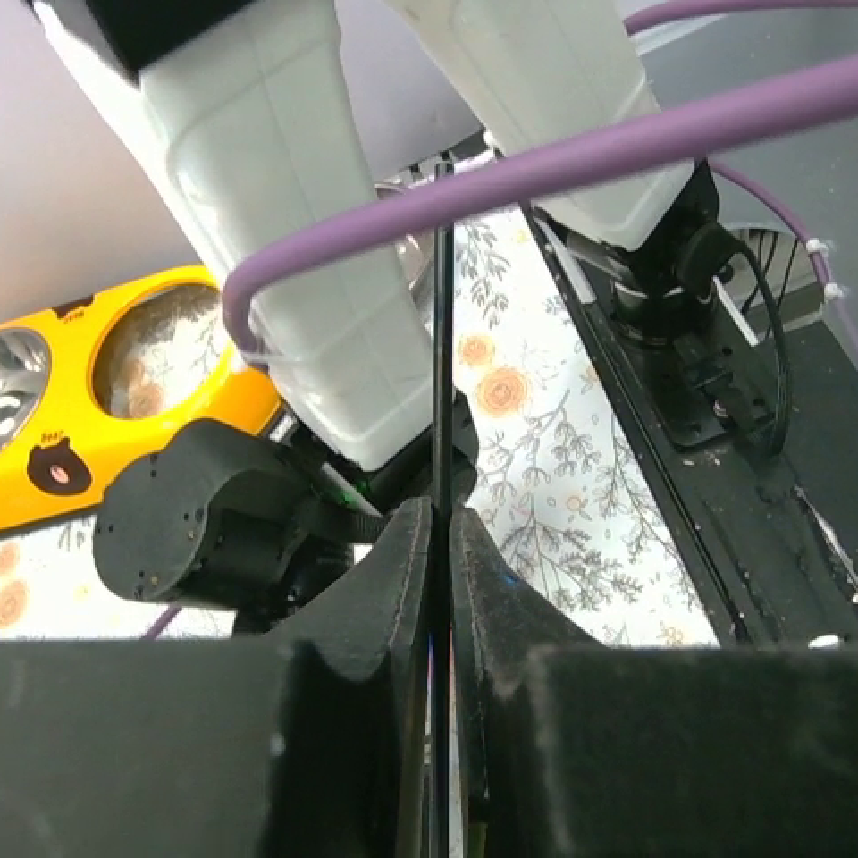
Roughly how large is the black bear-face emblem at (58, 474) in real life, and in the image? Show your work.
Actual span ≈ 3.9 cm
Opposite edges: (45, 448), (69, 494)
Apparent span = √((69 - 45)² + (494 - 448)²) = 52 px
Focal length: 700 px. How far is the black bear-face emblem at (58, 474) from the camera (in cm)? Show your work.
Depth = focal length × actual span / apparent span = 700 × 3.9 / 52 = 52.5 cm
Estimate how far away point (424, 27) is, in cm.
22.1
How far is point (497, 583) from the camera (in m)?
0.098
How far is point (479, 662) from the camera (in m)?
0.075
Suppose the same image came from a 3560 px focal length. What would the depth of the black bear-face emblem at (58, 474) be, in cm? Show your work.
Depth = focal length × actual span / apparent span = 3560 × 3.9 / 52 = 267.0 cm
